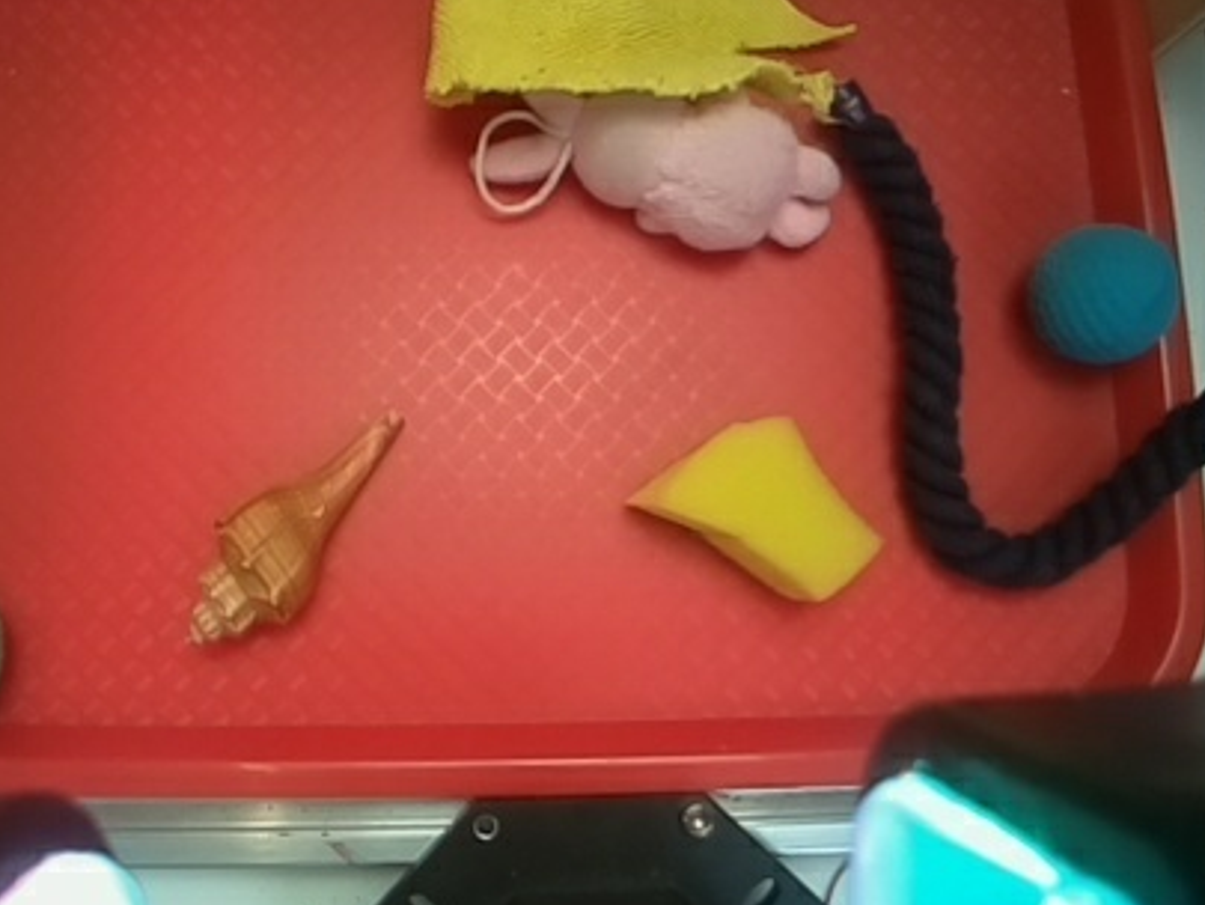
Would you mind estimating how wide the blue ball is? (in meters)
Answer:
0.042 metres.
I'm wondering how far the blue ball @ x=1096, y=290 is from the shell @ x=290, y=534. (in meters)
Answer:
0.243 metres.
How far does the red tray @ x=147, y=135 sit from the pink soft toy @ x=709, y=174? (in meters)
Answer:
0.173 metres.
